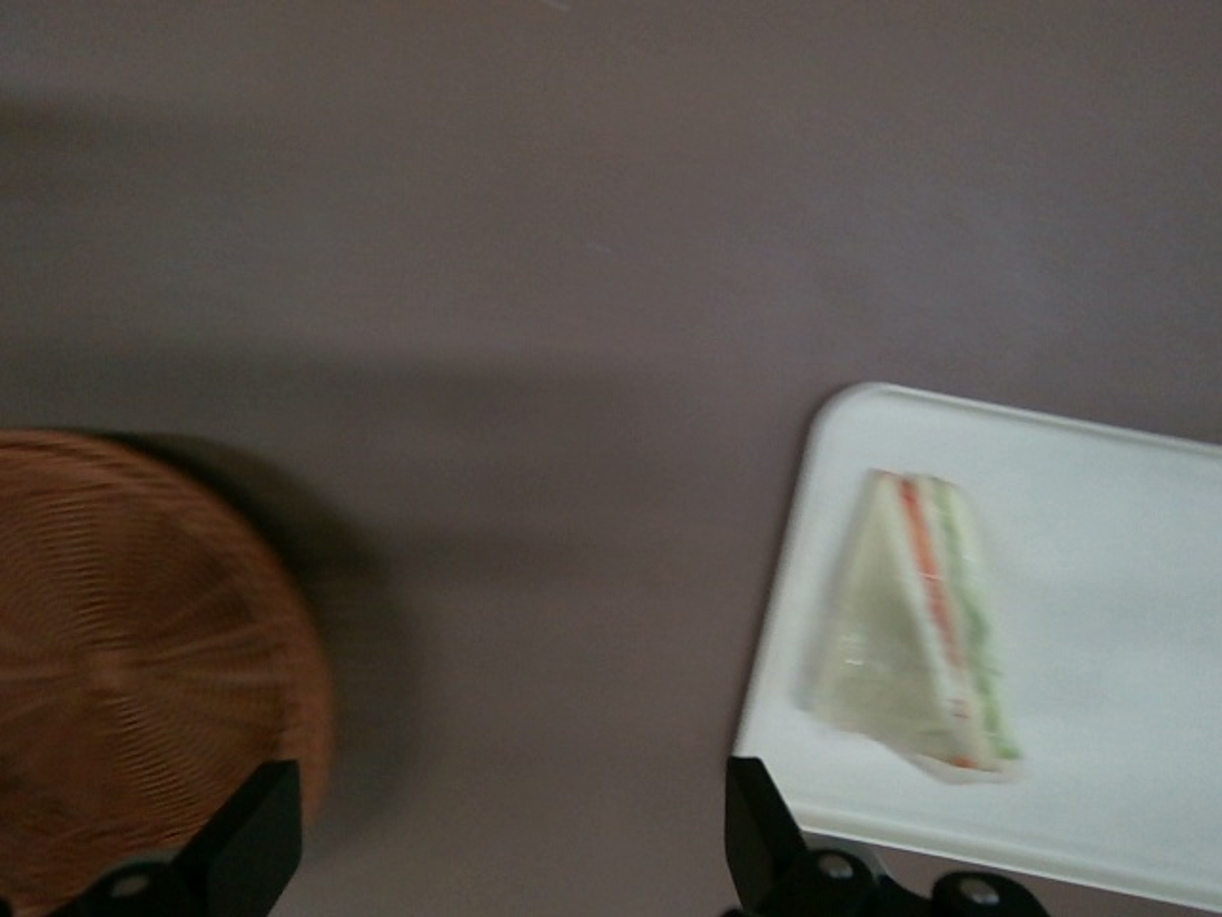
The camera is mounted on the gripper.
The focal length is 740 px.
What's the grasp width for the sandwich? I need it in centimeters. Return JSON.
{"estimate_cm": 9.8}
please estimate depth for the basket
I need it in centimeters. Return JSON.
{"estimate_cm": 43.1}
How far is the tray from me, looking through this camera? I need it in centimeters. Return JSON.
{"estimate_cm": 40.2}
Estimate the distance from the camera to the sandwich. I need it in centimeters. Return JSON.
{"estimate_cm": 41.5}
